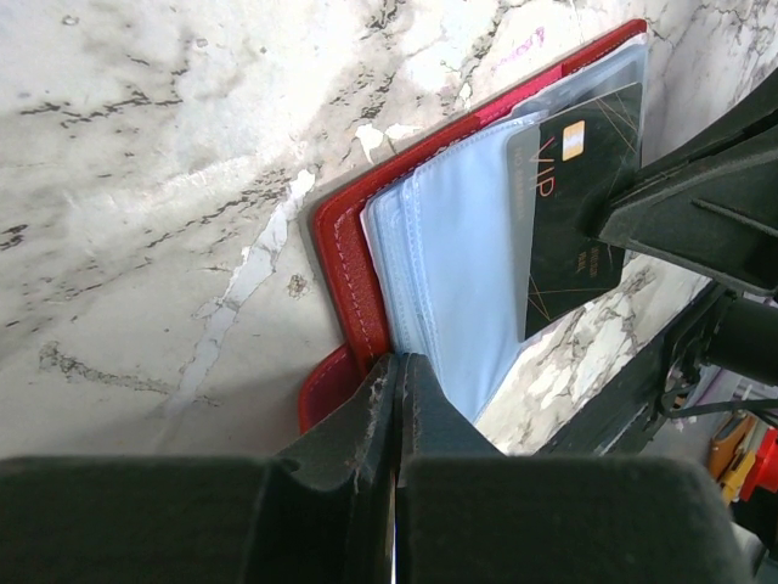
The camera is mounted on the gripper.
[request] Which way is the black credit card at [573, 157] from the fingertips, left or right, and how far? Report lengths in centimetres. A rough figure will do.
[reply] 5 cm to the right
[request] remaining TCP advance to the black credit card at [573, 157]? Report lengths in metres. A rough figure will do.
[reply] 0.06 m
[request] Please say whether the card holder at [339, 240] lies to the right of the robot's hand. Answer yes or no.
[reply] no
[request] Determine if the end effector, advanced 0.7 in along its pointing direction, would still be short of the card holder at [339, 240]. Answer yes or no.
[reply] no
